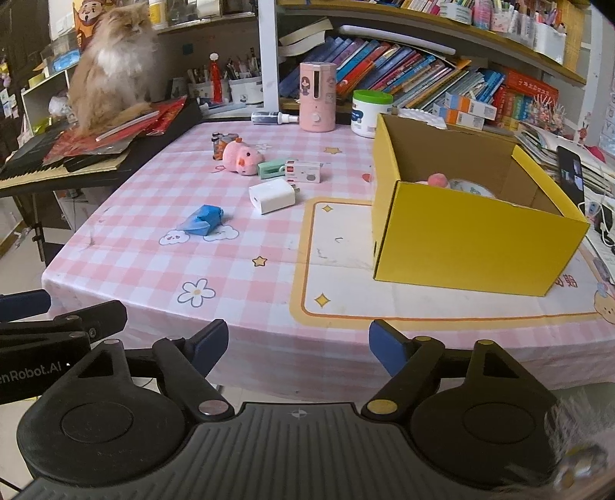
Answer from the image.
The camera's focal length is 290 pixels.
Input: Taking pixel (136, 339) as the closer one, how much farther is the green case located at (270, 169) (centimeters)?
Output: 13.7 cm.
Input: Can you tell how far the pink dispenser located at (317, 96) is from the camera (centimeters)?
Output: 56.1 cm.
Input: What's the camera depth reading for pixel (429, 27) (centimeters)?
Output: 52.8 cm.
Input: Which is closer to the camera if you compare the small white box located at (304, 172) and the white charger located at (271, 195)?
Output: The white charger.
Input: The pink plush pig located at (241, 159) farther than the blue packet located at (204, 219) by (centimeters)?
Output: 9.7 cm.
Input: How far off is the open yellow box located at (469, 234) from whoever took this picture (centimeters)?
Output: 23.2 cm.
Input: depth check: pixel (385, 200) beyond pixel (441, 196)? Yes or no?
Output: Yes.
